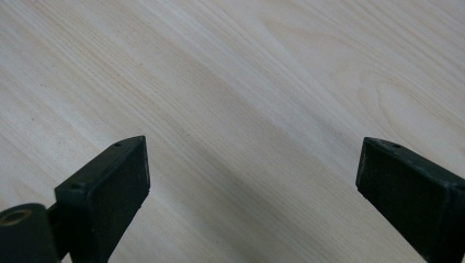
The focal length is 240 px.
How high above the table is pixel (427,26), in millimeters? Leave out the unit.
0

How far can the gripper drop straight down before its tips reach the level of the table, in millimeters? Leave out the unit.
34

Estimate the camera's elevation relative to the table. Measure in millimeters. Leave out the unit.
145

